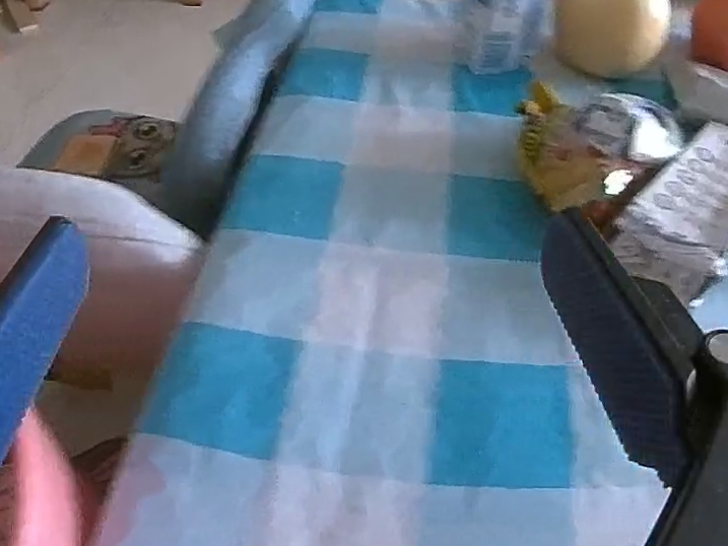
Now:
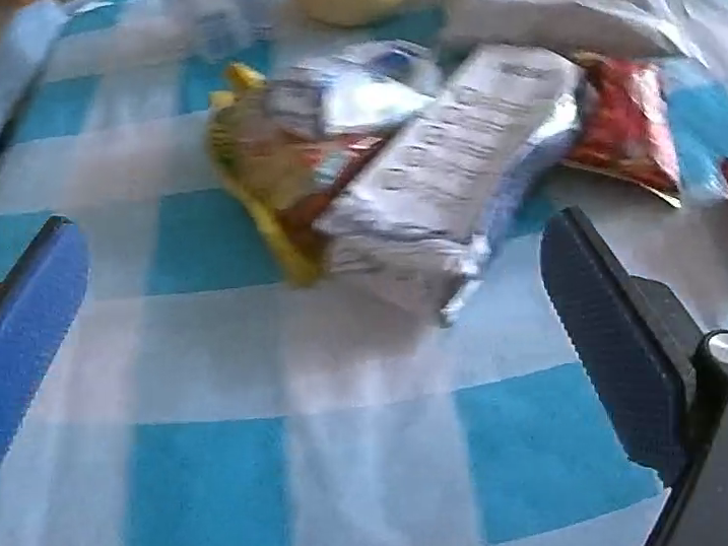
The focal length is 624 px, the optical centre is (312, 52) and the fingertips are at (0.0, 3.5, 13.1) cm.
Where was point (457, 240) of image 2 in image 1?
[716, 252]
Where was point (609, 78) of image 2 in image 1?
out of view
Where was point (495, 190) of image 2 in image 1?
out of view
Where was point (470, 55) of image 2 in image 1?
[705, 125]
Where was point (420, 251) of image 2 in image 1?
[695, 253]
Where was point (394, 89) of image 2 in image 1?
[662, 135]
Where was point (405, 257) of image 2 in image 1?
[683, 256]
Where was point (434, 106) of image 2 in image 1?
[683, 156]
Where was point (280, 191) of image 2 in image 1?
[574, 192]
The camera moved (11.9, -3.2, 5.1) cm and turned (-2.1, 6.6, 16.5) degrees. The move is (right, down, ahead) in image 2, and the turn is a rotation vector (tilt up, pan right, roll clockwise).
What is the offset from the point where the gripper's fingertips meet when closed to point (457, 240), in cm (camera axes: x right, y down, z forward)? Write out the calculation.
Same point in image 1: (716, 252)
Lens distortion: too large to triangulate
Depth ≈ 19.2 cm
Right of the camera ≈ 4.7 cm
Down from the camera ≈ 6.1 cm
Offset = (right, down, depth) − fingertips = (4.7, 6.1, 19.2) − (0.0, 3.5, 13.1) = (4.7, 2.6, 6.1) cm
Would the fingertips close on that exact spot? no
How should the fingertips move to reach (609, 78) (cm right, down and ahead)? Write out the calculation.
Same point in image 1: out of view, so can't triangulate
Depth ≈ 23.8 cm
Right of the camera ≈ 12.3 cm
Down from the camera ≈ 1.1 cm
Offset = (right, down, depth) − fingertips = (12.3, 1.1, 23.8) − (0.0, 3.5, 13.1) = (12.3, -2.4, 10.7) cm
Would the fingertips close on that exact spot? no
